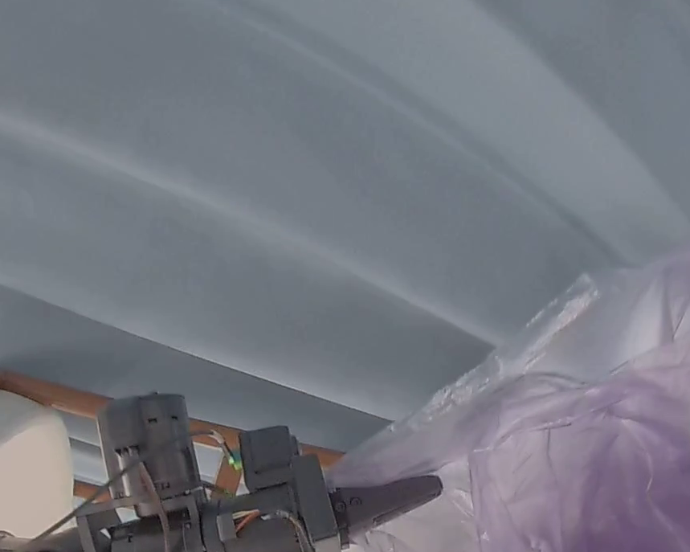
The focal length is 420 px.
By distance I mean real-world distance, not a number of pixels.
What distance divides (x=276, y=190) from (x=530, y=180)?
8.06 inches

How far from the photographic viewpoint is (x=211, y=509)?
223 millimetres

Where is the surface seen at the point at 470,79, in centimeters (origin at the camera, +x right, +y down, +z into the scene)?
(6.9, -12.5, 25.3)

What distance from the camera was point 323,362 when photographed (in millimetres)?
481

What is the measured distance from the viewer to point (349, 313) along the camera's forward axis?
0.483 meters

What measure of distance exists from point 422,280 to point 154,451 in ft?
0.737

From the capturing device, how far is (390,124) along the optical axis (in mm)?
324

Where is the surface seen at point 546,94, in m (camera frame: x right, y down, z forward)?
(0.108, -0.113, 0.226)

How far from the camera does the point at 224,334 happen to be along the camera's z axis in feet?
1.520

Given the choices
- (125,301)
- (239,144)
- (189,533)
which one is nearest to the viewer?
(189,533)

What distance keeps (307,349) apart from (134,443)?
264mm

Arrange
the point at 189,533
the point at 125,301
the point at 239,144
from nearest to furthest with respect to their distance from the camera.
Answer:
1. the point at 189,533
2. the point at 239,144
3. the point at 125,301

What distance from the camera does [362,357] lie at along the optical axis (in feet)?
1.607

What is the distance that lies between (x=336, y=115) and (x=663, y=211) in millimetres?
251

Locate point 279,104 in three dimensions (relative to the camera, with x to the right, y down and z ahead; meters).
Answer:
(-0.050, -0.121, 0.310)

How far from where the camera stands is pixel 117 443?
0.735 ft

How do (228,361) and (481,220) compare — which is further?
(228,361)

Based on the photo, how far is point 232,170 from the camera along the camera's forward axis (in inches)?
12.05

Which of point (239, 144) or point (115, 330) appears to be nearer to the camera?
point (239, 144)

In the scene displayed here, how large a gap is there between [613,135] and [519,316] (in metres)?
0.183

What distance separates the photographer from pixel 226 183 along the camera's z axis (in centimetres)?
30.4

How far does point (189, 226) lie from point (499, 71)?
1.058ft
